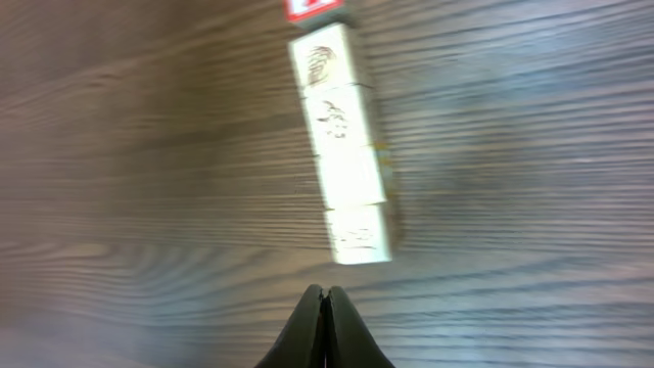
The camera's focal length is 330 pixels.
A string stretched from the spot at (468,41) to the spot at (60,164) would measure 38.0 cm.
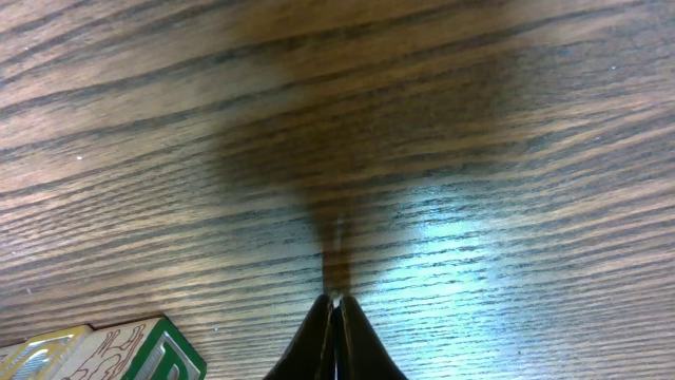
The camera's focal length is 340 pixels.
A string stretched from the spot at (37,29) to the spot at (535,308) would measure 13.8 cm.
